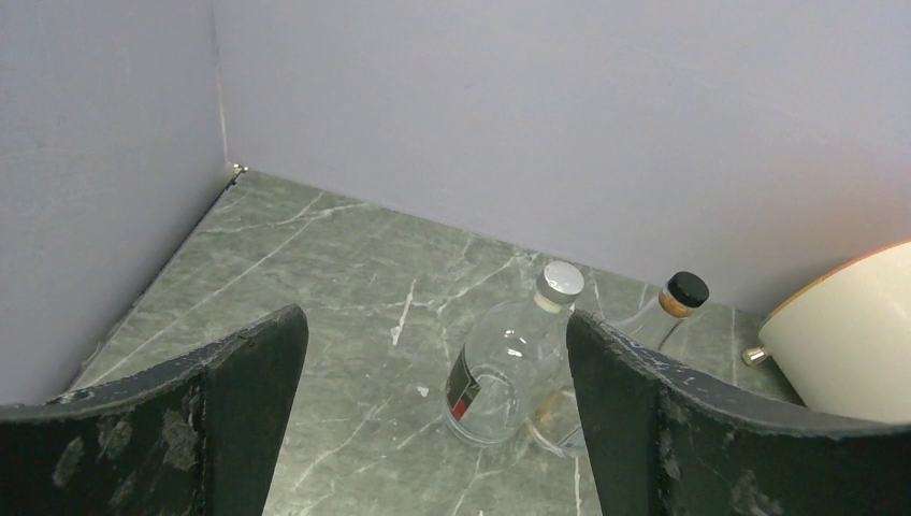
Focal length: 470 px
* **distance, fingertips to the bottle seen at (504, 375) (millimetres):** 272
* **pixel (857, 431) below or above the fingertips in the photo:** below
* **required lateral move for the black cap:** right
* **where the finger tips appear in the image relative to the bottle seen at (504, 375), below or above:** above
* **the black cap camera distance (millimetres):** 341
